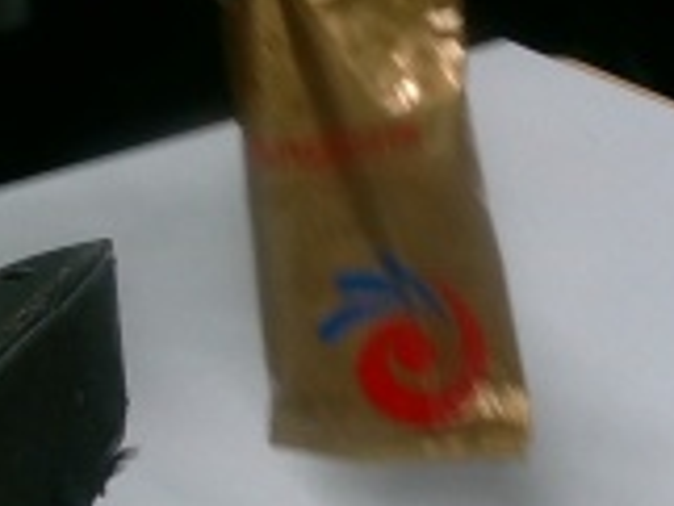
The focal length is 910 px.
Question: How far is the point at (161, 395) from me, looking through this camera (cm)? Reply in plain English.
Answer: It's roughly 43.1 cm from the lens.

Question: What's the range from the camera to the point at (182, 177) (cm)? Reply in plain English.
Answer: 61.4 cm.

Question: Find the distance between the point at (462, 194) and the camera. [cm] Reply in plain English.
Answer: The camera is 27.0 cm from the point at (462, 194).

